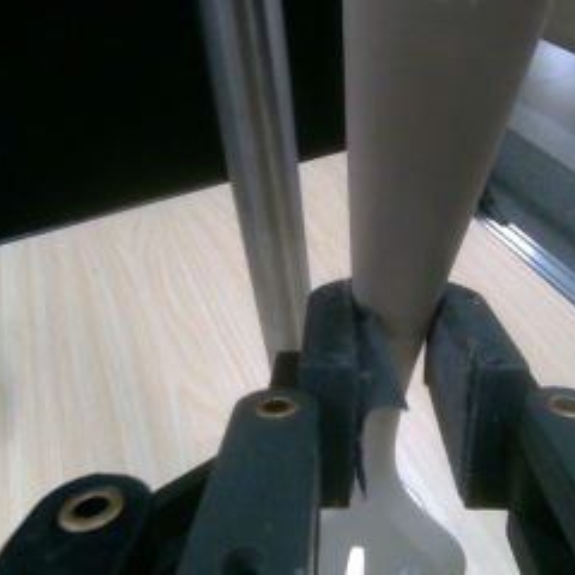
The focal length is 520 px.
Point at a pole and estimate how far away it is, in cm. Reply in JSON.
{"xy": [252, 168], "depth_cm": 12.7}
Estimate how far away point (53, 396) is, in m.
0.427
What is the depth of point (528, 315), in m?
0.485
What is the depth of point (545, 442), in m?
0.064
